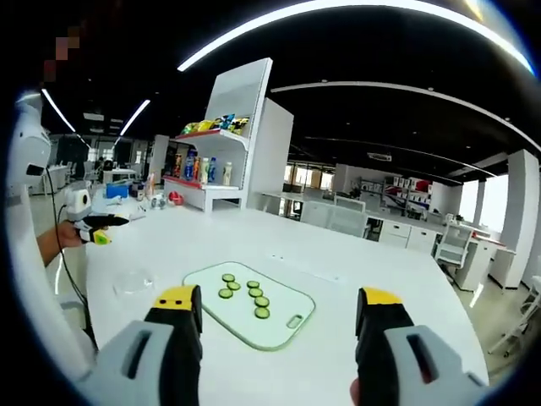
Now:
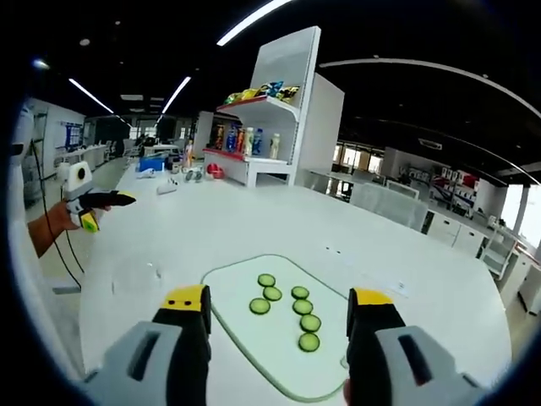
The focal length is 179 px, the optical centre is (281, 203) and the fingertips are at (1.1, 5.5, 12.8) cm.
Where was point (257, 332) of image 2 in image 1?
[225, 308]
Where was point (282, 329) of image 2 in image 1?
[243, 306]
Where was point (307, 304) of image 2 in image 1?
[258, 291]
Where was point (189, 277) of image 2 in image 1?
[173, 280]
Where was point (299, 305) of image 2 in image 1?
[253, 292]
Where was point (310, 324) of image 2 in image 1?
[262, 302]
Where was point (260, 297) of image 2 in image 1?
[225, 288]
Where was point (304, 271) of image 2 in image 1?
[255, 271]
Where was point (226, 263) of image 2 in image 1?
[199, 268]
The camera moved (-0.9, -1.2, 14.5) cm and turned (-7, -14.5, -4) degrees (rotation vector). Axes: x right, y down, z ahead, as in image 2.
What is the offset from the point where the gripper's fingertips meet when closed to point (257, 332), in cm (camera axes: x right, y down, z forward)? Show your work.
Match in image 1: (225, 308)
Lens distortion: too large to triangulate
Depth by eye ≈ 19.6 cm
Right of the camera ≈ -3.3 cm
Down from the camera ≈ 17.7 cm
Offset = (right, down, depth) − fingertips = (-3.3, 17.7, 19.6) − (1.1, 5.5, 12.8) = (-4.4, 12.2, 6.8) cm
Between the fingers? no
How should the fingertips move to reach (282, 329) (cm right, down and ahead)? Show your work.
Match in image 1: (243, 306)
Lens distortion: too large to triangulate
Depth by eye ≈ 20.9 cm
Right of the camera ≈ 0.2 cm
Down from the camera ≈ 18.0 cm
Offset = (right, down, depth) − fingertips = (0.2, 18.0, 20.9) − (1.1, 5.5, 12.8) = (-0.9, 12.5, 8.1) cm
Between the fingers? no
